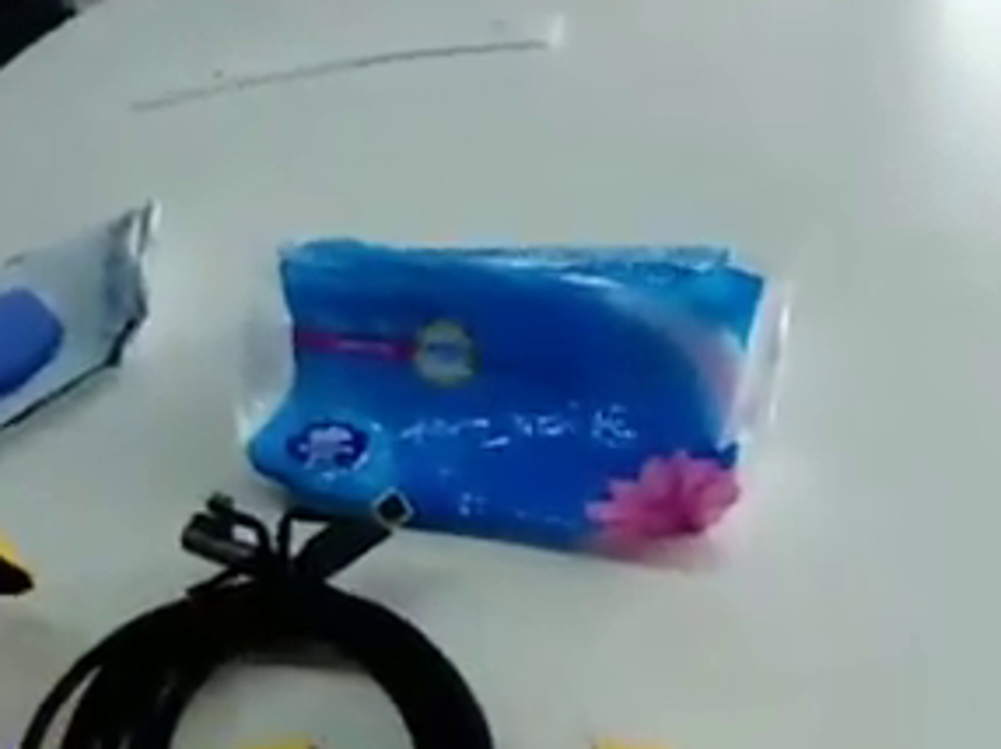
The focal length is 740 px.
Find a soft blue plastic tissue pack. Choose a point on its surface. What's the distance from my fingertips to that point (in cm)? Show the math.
Where the fingertips would meet: at (498, 734), depth ≈ 12.8 cm
Soft blue plastic tissue pack: at (505, 390), depth ≈ 19.7 cm
Ahead = object depth - fingertip depth = 19.7 - 12.8 = 6.9 cm
Right of the fingertips ≈ 0.7 cm
Down from the fingertips ≈ -6.7 cm
Straight-line distance = √(ahead² + right² + down²) = √(6.9² + 0.7² + (-6.7)²) = 9.6 cm
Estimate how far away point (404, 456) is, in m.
0.195
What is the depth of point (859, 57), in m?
0.328
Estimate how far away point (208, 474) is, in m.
0.213
